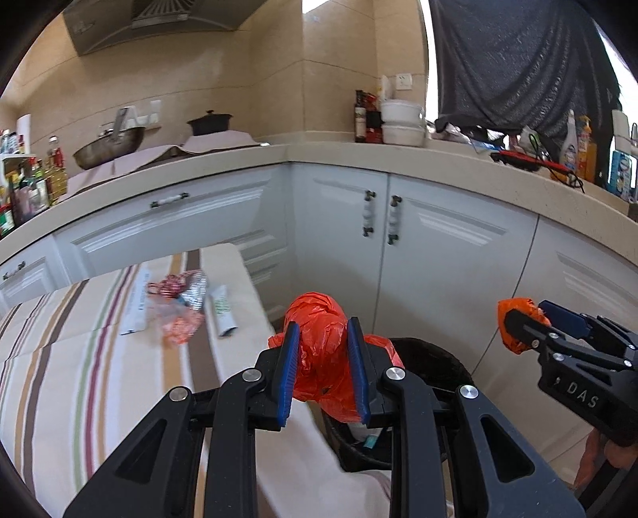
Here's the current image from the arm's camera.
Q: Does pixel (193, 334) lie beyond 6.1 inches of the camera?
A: Yes.
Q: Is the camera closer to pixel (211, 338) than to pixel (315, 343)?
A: No.
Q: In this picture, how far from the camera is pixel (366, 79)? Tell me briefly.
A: It's about 34.7 inches away.
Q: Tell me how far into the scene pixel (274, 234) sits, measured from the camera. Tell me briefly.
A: Depth: 33.9 inches.
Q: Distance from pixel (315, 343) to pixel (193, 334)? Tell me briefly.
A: I'd say 7.8 inches.
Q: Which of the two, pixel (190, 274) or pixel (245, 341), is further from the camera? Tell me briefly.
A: Pixel (190, 274) lies farther out.
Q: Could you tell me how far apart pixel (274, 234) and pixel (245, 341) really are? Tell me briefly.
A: roughly 25.9 inches
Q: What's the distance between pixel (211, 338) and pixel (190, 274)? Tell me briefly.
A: About 4.2 inches apart.
